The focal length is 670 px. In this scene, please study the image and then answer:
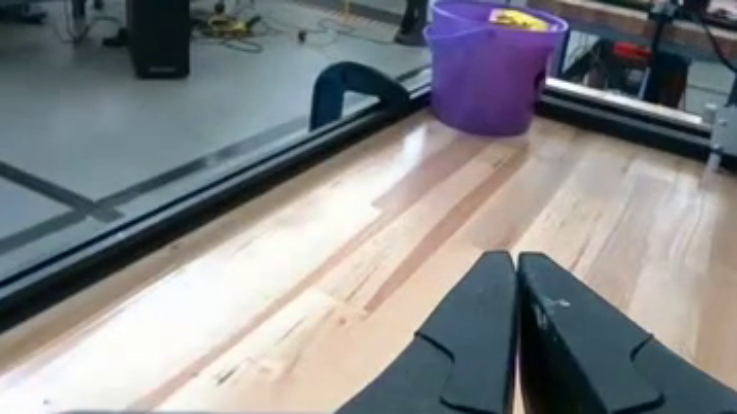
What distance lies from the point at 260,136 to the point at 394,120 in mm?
2280

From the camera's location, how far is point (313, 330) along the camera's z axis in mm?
377

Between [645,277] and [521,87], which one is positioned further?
[521,87]

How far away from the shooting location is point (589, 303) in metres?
0.08

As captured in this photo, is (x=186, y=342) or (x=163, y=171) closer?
(x=186, y=342)

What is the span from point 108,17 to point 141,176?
81.67 inches

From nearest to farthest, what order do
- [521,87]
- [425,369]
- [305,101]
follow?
1. [425,369]
2. [521,87]
3. [305,101]

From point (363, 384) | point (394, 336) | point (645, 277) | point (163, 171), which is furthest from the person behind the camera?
point (163, 171)

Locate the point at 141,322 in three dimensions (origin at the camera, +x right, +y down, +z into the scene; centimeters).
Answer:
(-11.7, 6.0, 37.1)

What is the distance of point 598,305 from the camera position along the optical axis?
0.267 feet

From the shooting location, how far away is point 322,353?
360mm

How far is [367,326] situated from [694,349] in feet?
0.65

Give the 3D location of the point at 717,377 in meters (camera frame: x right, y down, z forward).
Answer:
(0.200, 0.099, 0.365)

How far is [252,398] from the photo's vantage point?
32.8 cm

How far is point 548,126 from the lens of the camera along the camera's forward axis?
2.397 feet

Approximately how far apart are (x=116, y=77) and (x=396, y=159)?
307.0 centimetres

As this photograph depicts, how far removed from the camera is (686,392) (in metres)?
0.06

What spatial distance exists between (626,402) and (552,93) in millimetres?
773

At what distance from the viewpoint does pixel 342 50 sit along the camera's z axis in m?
4.16

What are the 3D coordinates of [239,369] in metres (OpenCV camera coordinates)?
(-0.062, 0.080, 0.344)

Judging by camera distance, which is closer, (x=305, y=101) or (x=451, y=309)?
(x=451, y=309)

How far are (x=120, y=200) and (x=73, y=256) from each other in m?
1.99

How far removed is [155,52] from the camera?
11.034 ft
